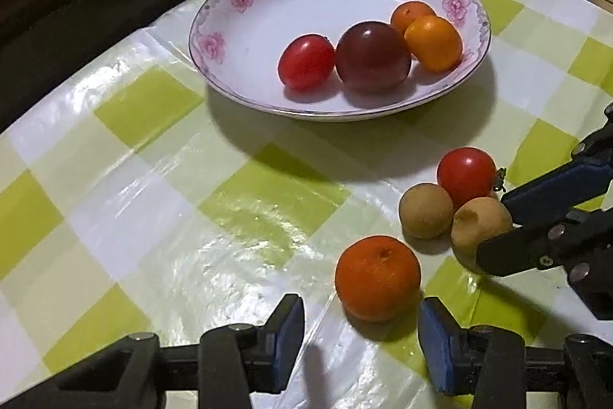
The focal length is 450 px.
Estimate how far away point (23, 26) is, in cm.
23.1
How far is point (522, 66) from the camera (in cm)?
28.1
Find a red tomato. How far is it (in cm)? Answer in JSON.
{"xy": [304, 59], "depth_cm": 23.7}
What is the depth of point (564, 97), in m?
0.27
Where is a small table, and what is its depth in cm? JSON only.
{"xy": [145, 206], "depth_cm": 21.4}
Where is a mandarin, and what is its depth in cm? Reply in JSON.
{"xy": [377, 276], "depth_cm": 17.0}
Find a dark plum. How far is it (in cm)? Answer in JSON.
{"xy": [374, 56], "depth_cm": 22.9}
